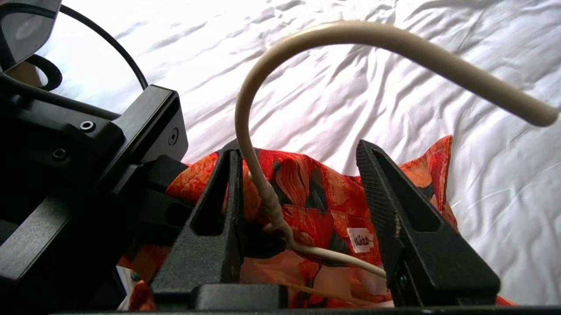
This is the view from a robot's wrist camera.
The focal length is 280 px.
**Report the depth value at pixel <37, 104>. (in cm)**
12.0 cm

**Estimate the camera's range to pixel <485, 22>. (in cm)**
59.5 cm

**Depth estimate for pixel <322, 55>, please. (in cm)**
57.2 cm

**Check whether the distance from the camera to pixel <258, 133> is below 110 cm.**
Yes

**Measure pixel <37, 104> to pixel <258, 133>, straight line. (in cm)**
41.0 cm

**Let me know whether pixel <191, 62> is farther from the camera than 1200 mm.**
No

